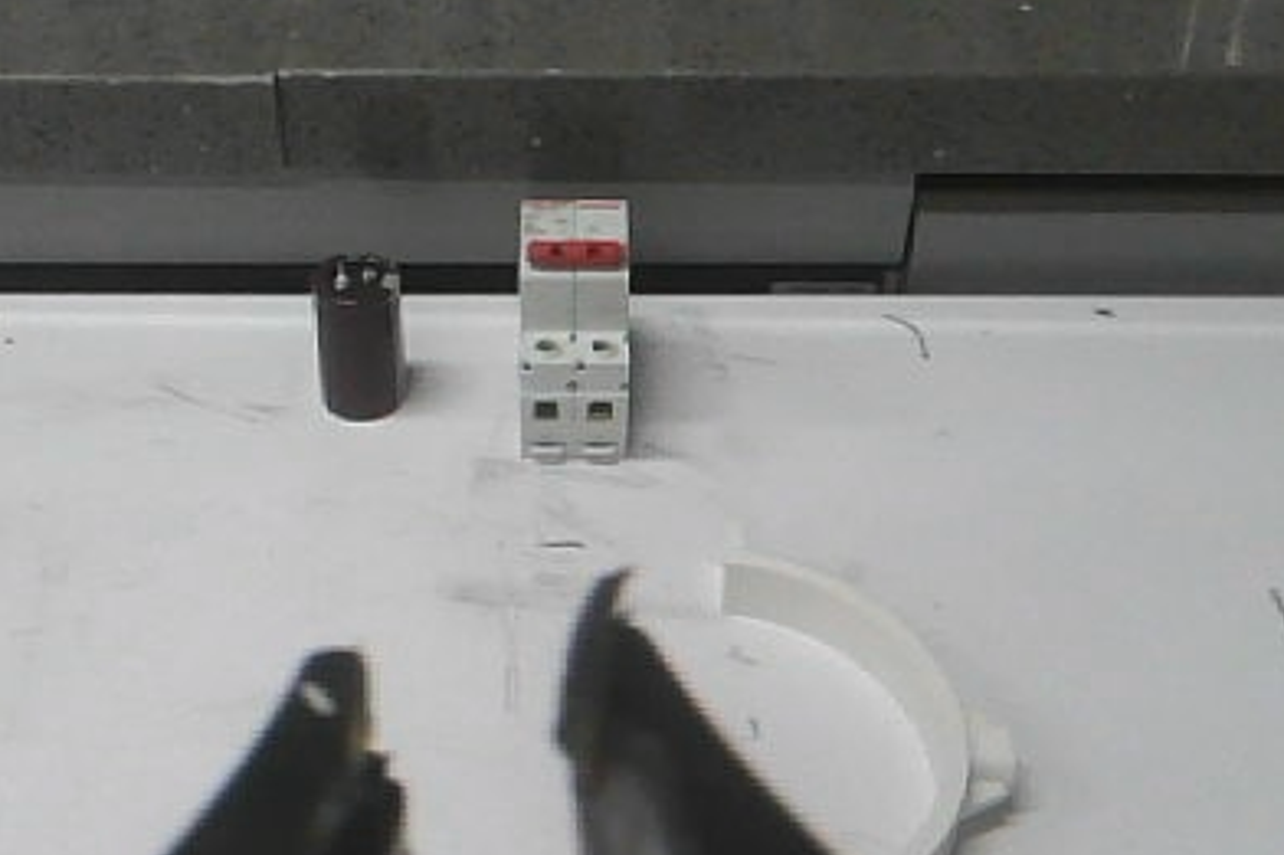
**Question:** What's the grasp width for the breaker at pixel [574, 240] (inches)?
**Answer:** 1.3 in.

